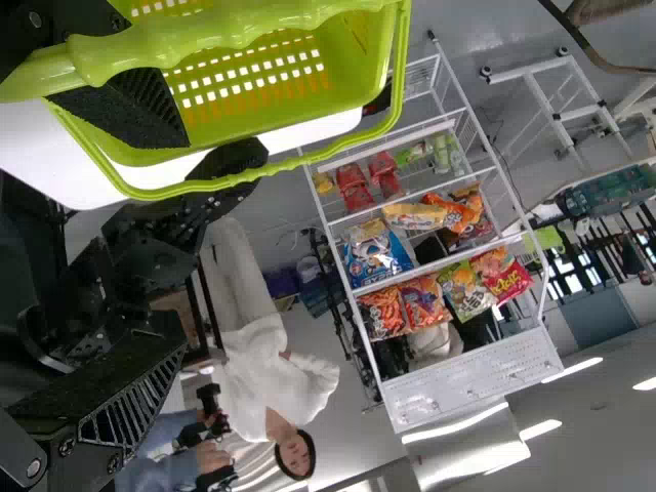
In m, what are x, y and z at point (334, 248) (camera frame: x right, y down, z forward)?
(0.028, 0.024, 1.504)

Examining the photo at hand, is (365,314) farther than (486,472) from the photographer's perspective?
No

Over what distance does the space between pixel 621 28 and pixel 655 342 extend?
6928mm

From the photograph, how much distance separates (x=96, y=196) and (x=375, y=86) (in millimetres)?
637

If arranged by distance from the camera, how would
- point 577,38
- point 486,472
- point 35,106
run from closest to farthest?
1. point 35,106
2. point 577,38
3. point 486,472

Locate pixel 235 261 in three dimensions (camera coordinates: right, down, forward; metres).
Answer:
(-0.548, 0.118, 2.405)

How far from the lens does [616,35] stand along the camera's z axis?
218.3 centimetres

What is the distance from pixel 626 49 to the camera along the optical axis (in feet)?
7.743

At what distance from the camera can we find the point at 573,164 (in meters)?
3.775

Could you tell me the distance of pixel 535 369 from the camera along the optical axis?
61.26 inches

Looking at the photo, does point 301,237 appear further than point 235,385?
Yes

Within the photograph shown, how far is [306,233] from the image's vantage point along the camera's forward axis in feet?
11.401

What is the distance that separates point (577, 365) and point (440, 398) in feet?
23.808

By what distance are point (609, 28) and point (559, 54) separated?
0.269 metres

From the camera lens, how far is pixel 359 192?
1670mm

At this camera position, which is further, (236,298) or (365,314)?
(236,298)

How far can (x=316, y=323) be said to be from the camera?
4.632m

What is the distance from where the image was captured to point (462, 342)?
10.606 feet

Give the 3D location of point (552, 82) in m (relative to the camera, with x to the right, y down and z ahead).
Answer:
(1.330, -0.941, 2.349)

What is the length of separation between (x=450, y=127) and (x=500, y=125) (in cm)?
120.0

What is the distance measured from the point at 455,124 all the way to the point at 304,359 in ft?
4.577

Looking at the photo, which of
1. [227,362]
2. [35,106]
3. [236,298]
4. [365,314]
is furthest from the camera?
[236,298]

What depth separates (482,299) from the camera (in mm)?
1600
